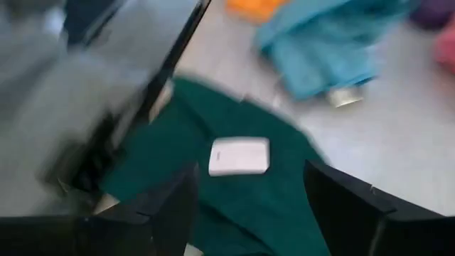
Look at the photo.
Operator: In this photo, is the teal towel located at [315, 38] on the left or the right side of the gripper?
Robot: Right
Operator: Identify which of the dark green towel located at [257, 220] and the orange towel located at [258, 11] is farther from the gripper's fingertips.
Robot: The orange towel
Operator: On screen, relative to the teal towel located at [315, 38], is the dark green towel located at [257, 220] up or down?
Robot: Down
